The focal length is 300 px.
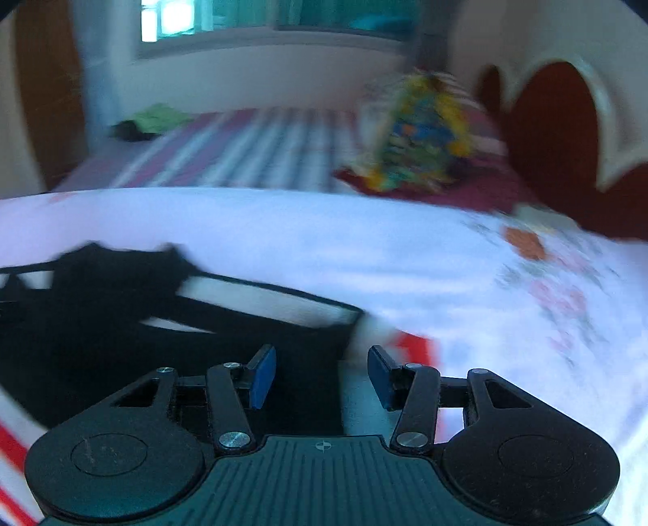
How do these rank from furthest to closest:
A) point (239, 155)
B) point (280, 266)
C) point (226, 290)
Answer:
point (239, 155) → point (280, 266) → point (226, 290)

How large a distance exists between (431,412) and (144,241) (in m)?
0.258

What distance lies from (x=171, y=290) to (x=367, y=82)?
5.015ft

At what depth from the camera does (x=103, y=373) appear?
0.139 metres

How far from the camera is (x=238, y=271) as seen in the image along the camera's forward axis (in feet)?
0.701

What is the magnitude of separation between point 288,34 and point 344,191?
1.059 metres

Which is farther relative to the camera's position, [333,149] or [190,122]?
[190,122]

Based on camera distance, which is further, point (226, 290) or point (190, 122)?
point (190, 122)

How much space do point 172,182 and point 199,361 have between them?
0.860 m

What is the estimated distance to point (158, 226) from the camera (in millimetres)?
247

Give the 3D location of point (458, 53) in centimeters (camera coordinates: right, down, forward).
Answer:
(67.9, -115.5, 109.2)

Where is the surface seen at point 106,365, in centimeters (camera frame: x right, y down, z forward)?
(-13.3, 5.2, 14.2)

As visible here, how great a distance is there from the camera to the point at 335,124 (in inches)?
47.84

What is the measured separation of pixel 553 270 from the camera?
238mm

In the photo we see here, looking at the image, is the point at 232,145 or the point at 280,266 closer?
the point at 280,266

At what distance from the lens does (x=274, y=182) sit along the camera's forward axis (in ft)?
2.684

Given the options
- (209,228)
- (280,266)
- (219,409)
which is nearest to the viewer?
(219,409)

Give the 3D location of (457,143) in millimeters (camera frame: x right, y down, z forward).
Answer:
(423, -435, 824)

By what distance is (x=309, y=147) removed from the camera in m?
1.012

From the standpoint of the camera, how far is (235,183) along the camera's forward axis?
0.809m

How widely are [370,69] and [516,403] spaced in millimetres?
1611

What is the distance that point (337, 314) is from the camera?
17.8 cm

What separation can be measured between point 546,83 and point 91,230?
132.5 cm
